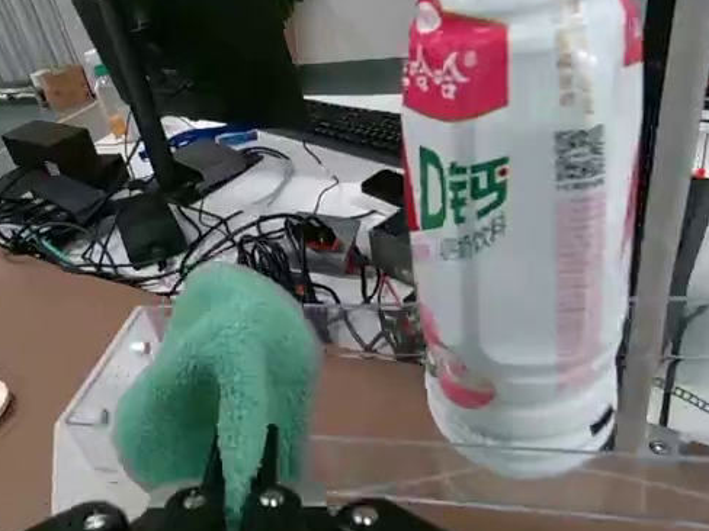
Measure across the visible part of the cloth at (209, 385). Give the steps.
Real span: about 4.7 cm
Opposite edges: (155, 355), (304, 438)
Apparent span = sqrt((304 - 155)^2 + (438 - 355)^2) = 171 px
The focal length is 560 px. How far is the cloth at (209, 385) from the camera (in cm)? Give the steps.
Distance = focal length * real span / apparent span = 560 * 4.7 / 171 = 15.4 cm
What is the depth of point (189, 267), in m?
0.734
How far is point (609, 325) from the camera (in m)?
0.164
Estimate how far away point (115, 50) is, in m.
0.874
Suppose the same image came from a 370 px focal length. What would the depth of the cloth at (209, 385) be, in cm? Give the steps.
Distance = focal length * real span / apparent span = 370 * 4.7 / 171 = 10.2 cm
